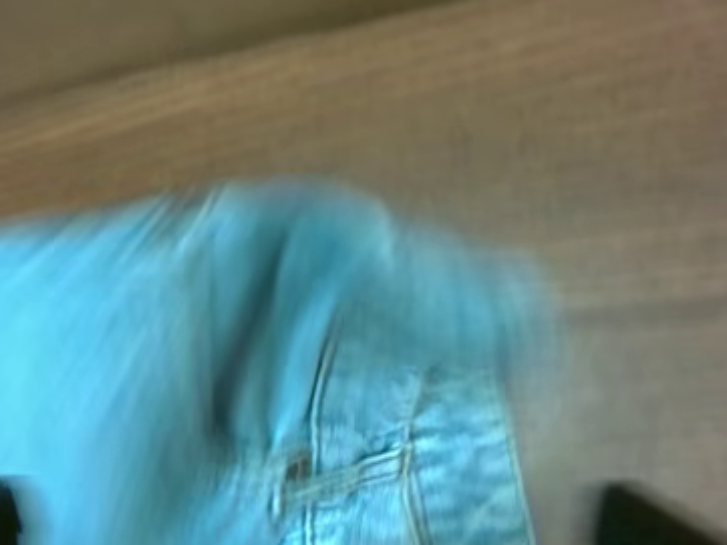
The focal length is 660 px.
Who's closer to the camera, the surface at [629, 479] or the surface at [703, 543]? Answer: surface at [703, 543]
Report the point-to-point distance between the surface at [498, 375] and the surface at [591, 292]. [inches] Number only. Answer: 2.0
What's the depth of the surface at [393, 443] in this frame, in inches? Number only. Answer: 10.3
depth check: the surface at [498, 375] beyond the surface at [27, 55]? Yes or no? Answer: No.
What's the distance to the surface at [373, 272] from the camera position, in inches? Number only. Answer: 11.4
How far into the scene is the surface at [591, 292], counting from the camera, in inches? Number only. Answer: 10.7
